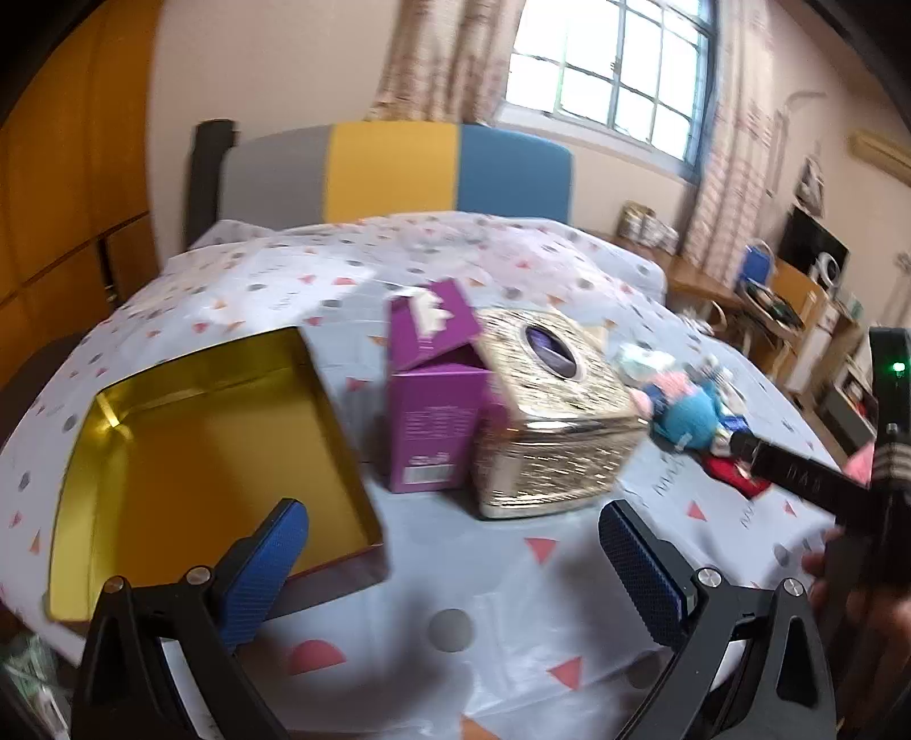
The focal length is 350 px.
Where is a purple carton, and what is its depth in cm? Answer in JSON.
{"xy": [438, 378], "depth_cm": 20.7}
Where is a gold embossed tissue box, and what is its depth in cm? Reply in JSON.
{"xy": [561, 425], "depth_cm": 21.3}
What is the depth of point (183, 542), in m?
0.20
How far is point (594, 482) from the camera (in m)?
0.25
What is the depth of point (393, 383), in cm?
20.7
